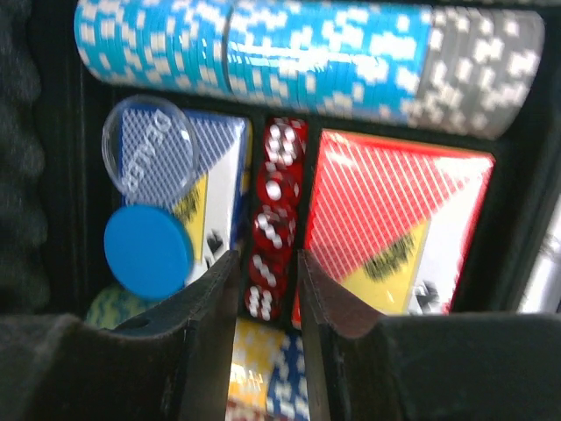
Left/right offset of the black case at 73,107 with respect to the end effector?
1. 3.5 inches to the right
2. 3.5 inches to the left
2
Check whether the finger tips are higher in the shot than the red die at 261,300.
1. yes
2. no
1
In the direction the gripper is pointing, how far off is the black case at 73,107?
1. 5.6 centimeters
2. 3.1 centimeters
1
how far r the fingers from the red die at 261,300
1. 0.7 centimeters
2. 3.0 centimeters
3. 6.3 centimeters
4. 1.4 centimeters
2
